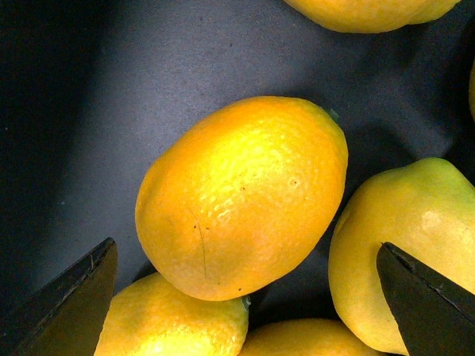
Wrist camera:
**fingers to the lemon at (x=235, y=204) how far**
about 0.017 meters

